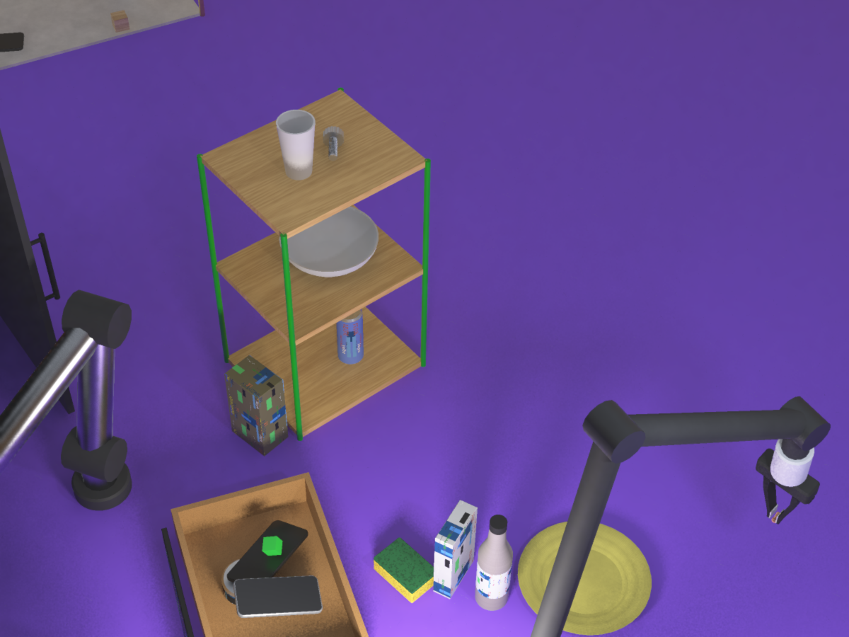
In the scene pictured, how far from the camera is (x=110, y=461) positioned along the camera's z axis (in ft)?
8.298

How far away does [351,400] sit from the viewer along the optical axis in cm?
278.2

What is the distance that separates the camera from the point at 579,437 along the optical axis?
2.743 metres

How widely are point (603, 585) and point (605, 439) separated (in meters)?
0.882

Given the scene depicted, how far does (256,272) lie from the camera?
2.647 m

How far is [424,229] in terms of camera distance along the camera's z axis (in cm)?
258.3

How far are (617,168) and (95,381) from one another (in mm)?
1419

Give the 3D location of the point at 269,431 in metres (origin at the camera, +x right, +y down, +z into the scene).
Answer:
(-0.297, 0.216, 2.664)

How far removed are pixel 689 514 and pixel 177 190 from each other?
4.592ft

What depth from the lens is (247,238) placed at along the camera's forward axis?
3.116m

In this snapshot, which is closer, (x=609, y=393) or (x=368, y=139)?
(x=368, y=139)

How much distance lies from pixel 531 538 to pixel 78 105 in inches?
64.78

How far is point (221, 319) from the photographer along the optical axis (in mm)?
2767

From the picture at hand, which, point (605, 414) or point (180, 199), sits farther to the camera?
point (180, 199)

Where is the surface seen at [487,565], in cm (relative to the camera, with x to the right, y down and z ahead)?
(10.7, 42.1, 237.5)

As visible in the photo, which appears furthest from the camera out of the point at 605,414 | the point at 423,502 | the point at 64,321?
the point at 423,502

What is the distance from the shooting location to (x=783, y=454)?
6.691 ft
